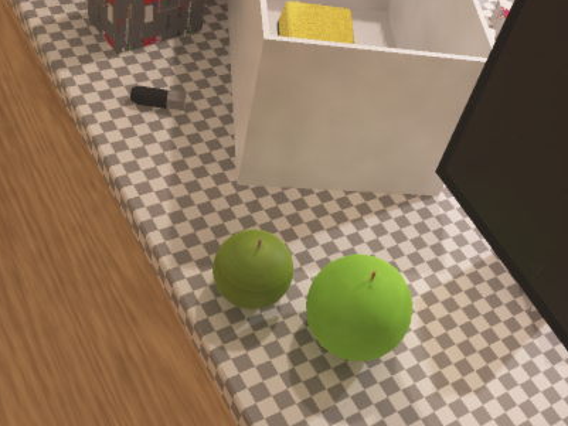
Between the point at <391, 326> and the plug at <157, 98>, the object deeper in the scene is the plug at <157, 98>.
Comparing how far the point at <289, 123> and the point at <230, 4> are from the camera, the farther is the point at <230, 4>.
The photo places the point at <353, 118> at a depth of 66.6 centimeters.
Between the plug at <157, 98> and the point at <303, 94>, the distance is 18.0 centimeters.
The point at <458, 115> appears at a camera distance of 67.2 centimeters.
